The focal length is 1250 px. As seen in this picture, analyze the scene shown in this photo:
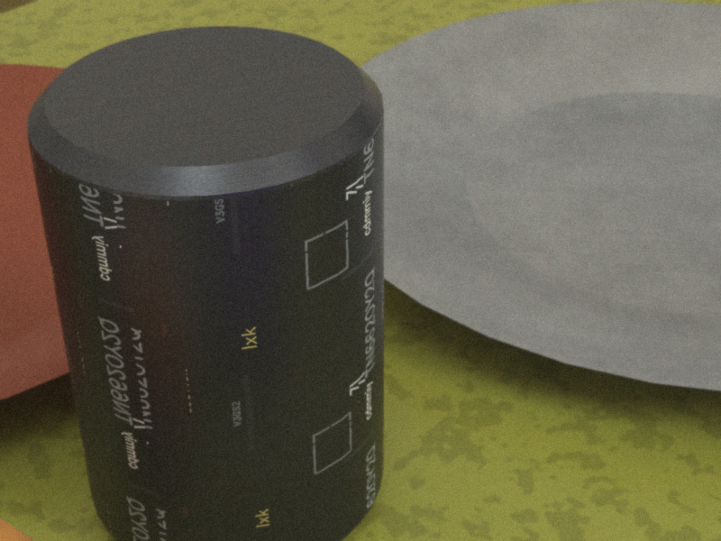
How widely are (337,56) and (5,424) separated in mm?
144

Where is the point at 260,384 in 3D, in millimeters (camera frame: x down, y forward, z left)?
(24, 259, 21)

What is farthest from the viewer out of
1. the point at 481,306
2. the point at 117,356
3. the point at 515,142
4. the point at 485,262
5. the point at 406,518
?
the point at 515,142

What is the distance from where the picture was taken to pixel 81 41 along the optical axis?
553mm

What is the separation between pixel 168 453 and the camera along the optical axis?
0.885 ft

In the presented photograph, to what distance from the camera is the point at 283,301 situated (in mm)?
250

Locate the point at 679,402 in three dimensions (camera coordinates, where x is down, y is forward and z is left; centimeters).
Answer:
(3.6, 34.6, -8.8)

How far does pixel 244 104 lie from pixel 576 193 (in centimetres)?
20.3

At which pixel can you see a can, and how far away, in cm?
(219, 280), 24.3 cm

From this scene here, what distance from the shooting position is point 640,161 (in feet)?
1.477

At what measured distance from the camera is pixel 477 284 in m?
0.371

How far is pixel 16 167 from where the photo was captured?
1.476ft

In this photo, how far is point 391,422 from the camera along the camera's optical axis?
0.340m

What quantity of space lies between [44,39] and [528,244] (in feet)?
0.862

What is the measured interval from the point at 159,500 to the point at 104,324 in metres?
0.047

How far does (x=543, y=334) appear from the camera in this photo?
1.125ft

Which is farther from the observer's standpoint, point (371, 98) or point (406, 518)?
point (406, 518)

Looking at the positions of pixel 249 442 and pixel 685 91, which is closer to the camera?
pixel 249 442
